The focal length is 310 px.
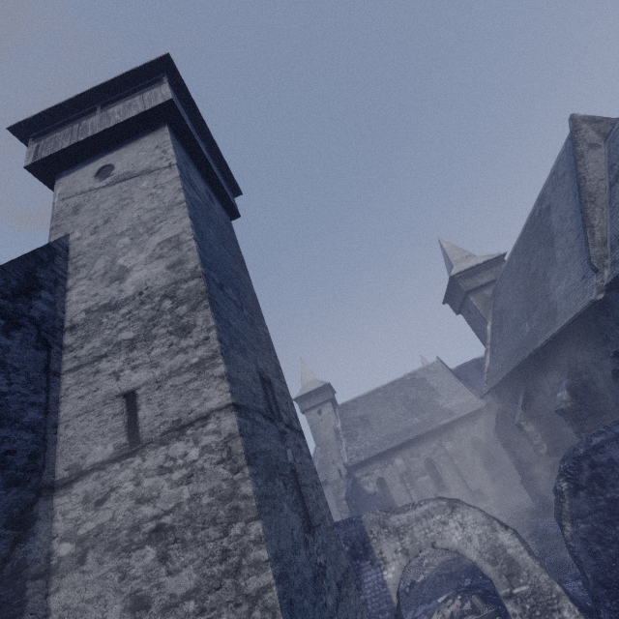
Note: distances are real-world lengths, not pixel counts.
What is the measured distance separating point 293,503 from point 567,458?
338 inches

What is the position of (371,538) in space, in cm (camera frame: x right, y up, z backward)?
(201, -738, -998)

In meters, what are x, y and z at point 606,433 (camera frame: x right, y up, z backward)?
(8.06, -3.37, -8.39)

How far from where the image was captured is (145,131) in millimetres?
7488

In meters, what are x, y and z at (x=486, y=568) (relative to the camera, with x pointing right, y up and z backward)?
(5.01, -7.34, -8.78)

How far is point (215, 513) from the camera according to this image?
3326mm

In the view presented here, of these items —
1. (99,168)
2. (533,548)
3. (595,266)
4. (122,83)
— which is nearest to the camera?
(99,168)

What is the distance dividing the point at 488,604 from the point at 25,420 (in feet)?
48.7

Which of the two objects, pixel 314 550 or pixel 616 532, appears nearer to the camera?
pixel 314 550

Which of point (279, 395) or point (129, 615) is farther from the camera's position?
point (279, 395)

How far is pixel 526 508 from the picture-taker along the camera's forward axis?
19.2 metres

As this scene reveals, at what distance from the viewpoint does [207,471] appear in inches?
139

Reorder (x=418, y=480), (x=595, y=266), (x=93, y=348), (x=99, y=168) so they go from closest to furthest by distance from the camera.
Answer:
(x=93, y=348) < (x=99, y=168) < (x=595, y=266) < (x=418, y=480)

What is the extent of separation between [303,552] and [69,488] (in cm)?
303

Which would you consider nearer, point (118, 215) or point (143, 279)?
point (143, 279)

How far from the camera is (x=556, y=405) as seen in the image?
11.8 m

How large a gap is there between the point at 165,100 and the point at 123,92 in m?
1.77

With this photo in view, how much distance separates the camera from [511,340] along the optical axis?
53.9 feet

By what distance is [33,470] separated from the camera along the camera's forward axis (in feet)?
12.4

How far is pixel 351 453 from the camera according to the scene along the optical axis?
28281 millimetres

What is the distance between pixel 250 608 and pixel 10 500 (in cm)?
290

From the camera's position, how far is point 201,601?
301 centimetres

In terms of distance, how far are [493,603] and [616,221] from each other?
42.5 ft
